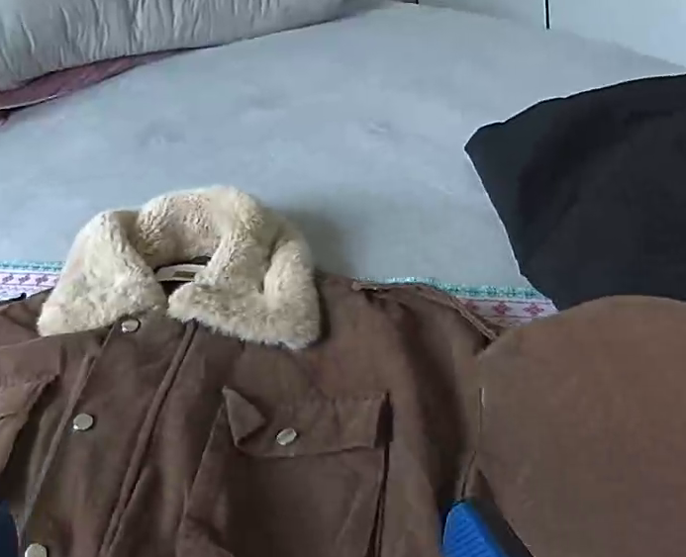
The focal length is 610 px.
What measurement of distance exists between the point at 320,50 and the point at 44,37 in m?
0.619

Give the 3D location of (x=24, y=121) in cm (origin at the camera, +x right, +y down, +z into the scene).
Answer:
(-67.9, -36.2, 118.1)

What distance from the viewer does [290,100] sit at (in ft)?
3.367

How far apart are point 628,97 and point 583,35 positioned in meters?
1.425

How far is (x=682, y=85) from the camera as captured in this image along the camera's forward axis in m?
0.674

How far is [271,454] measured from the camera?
373mm

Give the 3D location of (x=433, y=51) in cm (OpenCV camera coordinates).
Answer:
(19.9, -46.7, 120.5)

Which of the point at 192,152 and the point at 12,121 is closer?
the point at 192,152

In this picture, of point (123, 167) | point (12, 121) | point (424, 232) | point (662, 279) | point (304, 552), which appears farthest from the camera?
point (12, 121)

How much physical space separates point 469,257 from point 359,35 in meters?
0.940

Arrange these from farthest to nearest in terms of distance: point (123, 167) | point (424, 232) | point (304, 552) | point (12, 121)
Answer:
point (12, 121), point (123, 167), point (424, 232), point (304, 552)

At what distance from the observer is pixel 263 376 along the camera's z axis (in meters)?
0.437

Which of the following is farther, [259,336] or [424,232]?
[424,232]

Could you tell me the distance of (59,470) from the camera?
0.357m

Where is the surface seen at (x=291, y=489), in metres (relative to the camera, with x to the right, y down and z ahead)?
(-0.029, 0.126, 0.352)

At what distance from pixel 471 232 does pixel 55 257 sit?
0.487 m

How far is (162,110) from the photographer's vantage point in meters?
1.081

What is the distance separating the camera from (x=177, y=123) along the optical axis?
1.009 m

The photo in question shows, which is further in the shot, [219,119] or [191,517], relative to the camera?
[219,119]

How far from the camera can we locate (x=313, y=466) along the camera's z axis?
14.40 inches

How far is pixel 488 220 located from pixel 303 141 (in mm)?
331

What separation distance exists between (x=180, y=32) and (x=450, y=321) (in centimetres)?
118.6

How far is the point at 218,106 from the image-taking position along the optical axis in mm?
1051
